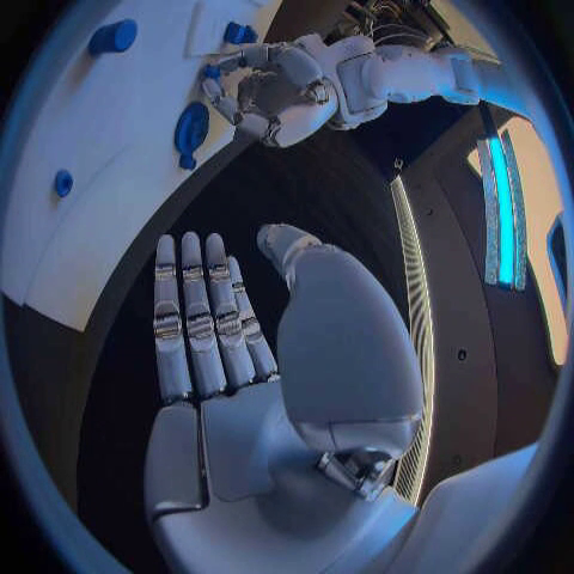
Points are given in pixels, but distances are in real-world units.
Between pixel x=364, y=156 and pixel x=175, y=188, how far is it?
approx. 2.89 m
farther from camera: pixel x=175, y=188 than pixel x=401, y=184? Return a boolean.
false
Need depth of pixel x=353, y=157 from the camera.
approx. 1.80 m
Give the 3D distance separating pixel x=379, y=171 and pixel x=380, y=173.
approx. 0.04 m
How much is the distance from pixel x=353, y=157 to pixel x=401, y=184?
approx. 1.30 m
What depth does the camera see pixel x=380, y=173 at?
approx. 2.35 m
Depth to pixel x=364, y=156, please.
approx. 2.10 m
